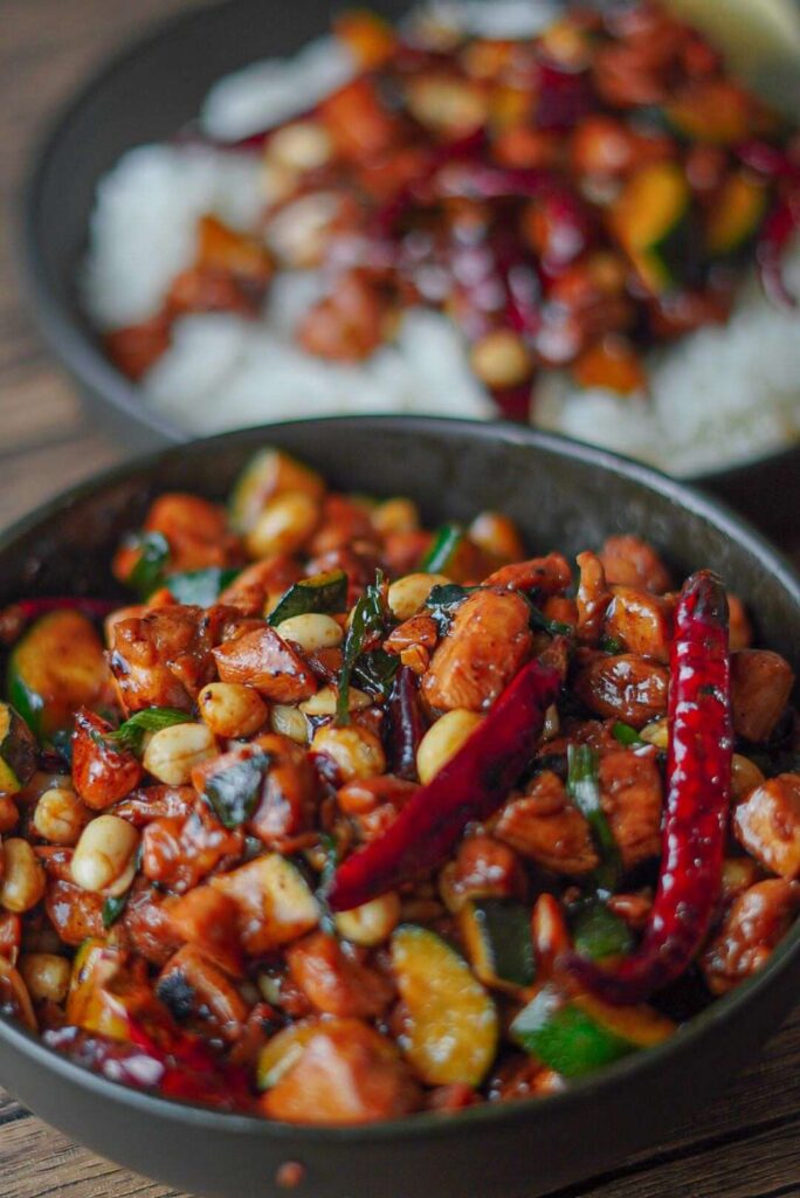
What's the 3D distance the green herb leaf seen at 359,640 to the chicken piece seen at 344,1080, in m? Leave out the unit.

0.084

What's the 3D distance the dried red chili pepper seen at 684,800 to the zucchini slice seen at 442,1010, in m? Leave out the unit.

0.054

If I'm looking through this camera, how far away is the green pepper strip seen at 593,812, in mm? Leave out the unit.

347

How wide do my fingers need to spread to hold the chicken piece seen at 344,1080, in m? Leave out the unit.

0.023

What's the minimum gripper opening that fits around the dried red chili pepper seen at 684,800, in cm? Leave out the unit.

1.0

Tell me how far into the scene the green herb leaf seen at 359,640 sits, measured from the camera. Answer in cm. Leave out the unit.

37.2

